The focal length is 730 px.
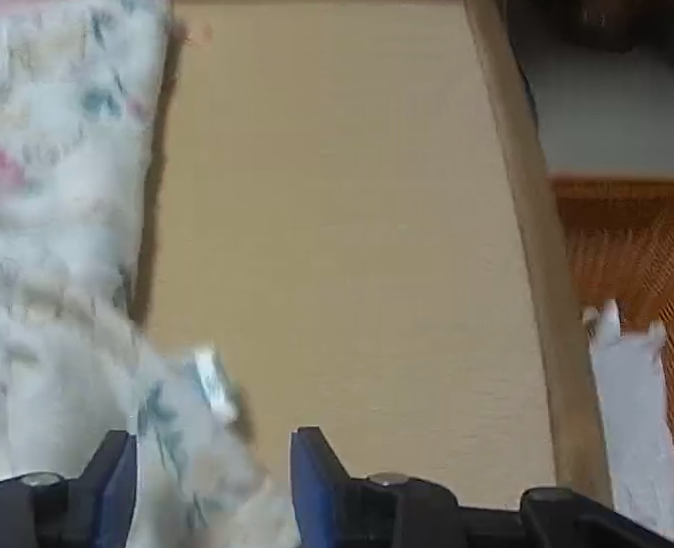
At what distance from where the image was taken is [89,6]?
28.9 cm

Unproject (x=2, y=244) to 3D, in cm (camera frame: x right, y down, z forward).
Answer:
(-11.1, -1.0, 22.7)

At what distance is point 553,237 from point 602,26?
99.5 cm

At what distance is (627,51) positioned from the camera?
111.7cm

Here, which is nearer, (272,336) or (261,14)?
(272,336)

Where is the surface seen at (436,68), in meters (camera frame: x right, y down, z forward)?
(0.044, -0.087, 0.305)

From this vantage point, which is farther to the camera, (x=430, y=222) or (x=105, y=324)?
(x=430, y=222)

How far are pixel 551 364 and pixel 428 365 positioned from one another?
37 millimetres

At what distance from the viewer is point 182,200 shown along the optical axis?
0.253m

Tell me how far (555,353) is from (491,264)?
0.039 meters

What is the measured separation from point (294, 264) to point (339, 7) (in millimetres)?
160

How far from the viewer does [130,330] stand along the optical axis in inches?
8.17

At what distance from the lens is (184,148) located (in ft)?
0.886

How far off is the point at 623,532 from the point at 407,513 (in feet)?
0.087

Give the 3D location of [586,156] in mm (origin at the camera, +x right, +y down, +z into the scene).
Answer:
(343, -156, 951)

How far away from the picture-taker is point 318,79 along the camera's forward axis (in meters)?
0.299

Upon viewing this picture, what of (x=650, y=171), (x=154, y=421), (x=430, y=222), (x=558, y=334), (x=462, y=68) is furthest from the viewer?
(x=650, y=171)

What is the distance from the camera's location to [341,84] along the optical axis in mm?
296

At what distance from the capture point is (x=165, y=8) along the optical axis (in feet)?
0.996

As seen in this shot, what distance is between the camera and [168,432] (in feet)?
0.603

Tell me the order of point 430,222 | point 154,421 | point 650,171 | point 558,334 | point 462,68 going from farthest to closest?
point 650,171 → point 462,68 → point 430,222 → point 558,334 → point 154,421

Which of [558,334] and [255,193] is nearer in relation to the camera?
[558,334]
